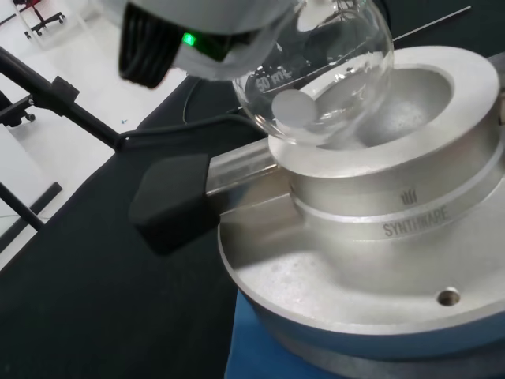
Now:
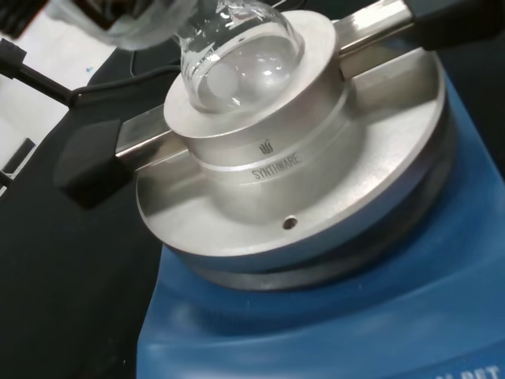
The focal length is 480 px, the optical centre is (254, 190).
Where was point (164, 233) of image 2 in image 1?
[260, 293]
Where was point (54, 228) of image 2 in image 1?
[90, 275]
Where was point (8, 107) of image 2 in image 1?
[40, 151]
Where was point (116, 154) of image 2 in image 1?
[206, 191]
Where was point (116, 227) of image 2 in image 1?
[161, 280]
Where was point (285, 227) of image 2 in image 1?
[442, 302]
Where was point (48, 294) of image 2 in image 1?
[78, 351]
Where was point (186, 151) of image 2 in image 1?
[287, 195]
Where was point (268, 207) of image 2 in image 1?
[408, 273]
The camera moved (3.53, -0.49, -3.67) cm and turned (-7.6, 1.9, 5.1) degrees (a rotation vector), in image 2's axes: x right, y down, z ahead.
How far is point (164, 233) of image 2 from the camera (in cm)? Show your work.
In image 1: (260, 293)
Lens distortion: small
With the camera's turn undone = (260, 293) rotated by (7.6, -1.9, -5.1) degrees = (250, 228)
Parallax in x = 250 - 164 = 86 px
Pixels from centre = 250 - 254 = -4 px
Depth = (focal length · move right - pixels from centre · move ahead) / parallax = (480 · 3.53 - (-4) · (-3.67)) / 86 = (1694.4 - 14.68) / 86 = 1679.72 / 86 = 19.5 cm
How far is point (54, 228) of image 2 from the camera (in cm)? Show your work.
In image 1: (90, 275)
Lens distortion: small
With the camera's turn undone = (90, 275) rotated by (7.6, -1.9, -5.1) degrees = (80, 226)
Parallax in x = 80 - 54 = 26 px
Pixels from centre = 80 - 254 = -174 px
Depth = (focal length · move right - pixels from centre · move ahead) / parallax = (480 · 3.53 - (-174) · (-3.67)) / 26 = (1694.4 - 638.58) / 26 = 1055.82 / 26 = 40.6 cm
